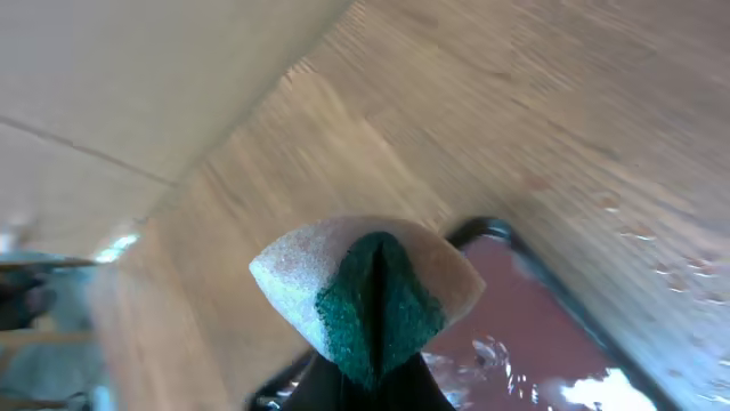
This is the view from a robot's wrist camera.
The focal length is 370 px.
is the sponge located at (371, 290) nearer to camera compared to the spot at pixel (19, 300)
yes

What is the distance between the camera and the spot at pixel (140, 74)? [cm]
36.7 centimeters

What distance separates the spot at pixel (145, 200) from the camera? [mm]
471 millimeters

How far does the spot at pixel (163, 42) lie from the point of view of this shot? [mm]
360 millimeters

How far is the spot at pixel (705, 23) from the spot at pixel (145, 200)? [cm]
58.9 centimeters

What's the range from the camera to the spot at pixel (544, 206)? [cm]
29.6 centimeters

